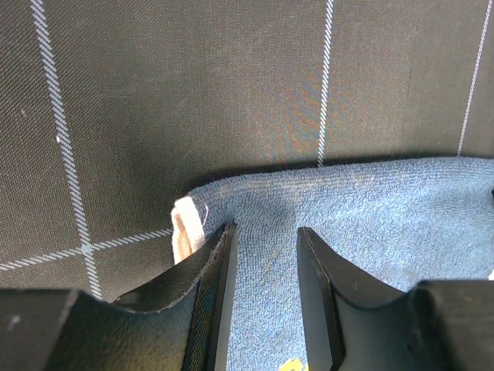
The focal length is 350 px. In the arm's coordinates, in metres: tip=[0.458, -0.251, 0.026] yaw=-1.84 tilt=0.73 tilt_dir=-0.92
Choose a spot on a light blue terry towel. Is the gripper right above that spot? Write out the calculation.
Light blue terry towel: at (411, 221)
Spot straight below the gripper: (258, 226)
Gap right in the image: about 0.103 m
Gap up in the image: about -0.018 m
Image right, in the arm's axes = (cos(yaw), sin(yaw)) = (cos(-1.84), sin(-1.84)) = (-0.266, -0.964)
Image up, in the arm's axes = (-sin(yaw), cos(yaw)) = (0.964, -0.266)
Move = gap right * image right + gap up * image up = 0.103 * (-0.266, -0.964) + (-0.018) * (0.964, -0.266) = (-0.045, -0.095) m
New position = tip + move = (0.458, -0.251) + (-0.045, -0.095) = (0.413, -0.346) m
Length of the move = sqrt((-0.045)^2 + (-0.095)^2) = 0.105 m
Lined up (within 0.02 m)? 0.105 >= 0.02, so no
